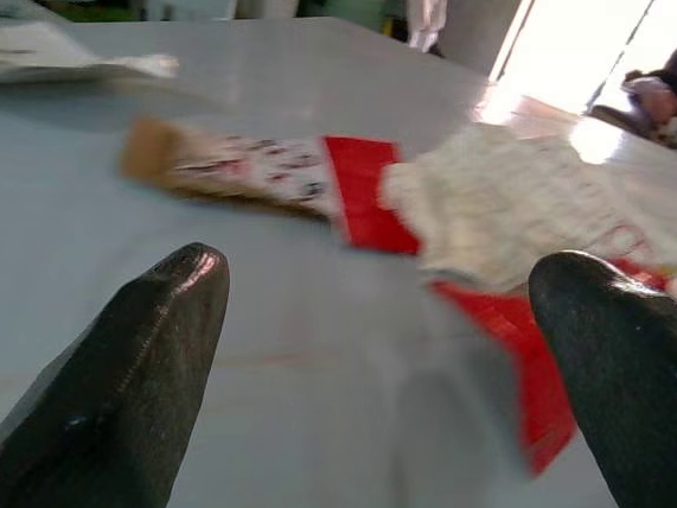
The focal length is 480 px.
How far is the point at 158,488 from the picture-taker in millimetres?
70

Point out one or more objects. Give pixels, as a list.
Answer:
- red wrapper (506, 341)

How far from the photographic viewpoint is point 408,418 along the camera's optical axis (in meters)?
0.171

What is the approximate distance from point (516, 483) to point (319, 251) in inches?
4.97

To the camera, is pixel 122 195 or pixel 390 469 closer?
pixel 390 469

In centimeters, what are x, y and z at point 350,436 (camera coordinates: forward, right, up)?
(16.0, 0.4, -5.9)

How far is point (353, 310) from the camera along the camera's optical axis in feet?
0.681

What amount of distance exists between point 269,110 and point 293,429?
0.880 ft

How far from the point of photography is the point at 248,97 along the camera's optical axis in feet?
1.228

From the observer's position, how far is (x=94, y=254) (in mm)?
195

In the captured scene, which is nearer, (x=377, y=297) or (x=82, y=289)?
(x=82, y=289)

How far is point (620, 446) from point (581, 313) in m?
0.021

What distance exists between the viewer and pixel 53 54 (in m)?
0.322

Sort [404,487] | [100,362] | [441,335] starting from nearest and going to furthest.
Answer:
1. [100,362]
2. [404,487]
3. [441,335]

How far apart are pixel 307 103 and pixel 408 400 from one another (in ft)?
0.950

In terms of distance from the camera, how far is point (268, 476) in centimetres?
14.2

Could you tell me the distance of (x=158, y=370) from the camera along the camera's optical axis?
0.068 m

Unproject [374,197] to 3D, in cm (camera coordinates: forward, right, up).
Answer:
(27.1, 2.0, 3.2)
